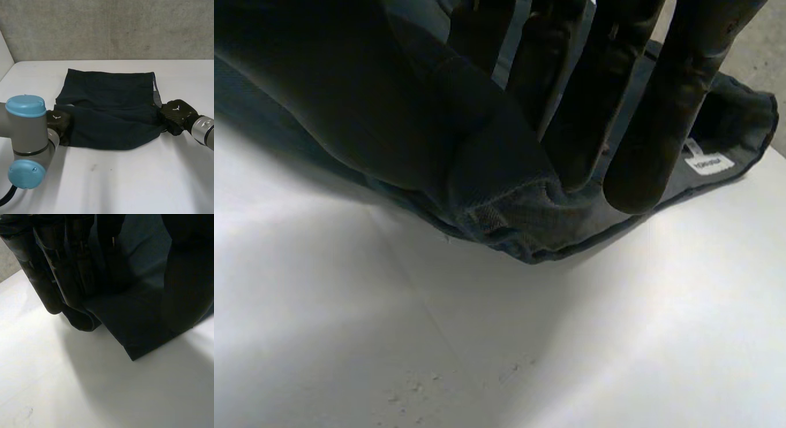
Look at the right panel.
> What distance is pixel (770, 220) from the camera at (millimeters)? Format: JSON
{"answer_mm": 388}
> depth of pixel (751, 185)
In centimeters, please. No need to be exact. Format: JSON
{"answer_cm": 42}
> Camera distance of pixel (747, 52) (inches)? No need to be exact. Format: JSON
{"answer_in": 22}
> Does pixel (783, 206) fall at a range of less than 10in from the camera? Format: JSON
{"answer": false}
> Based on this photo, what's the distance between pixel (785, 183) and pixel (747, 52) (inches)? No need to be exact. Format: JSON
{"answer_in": 7}
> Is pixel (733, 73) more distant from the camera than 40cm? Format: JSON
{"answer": true}
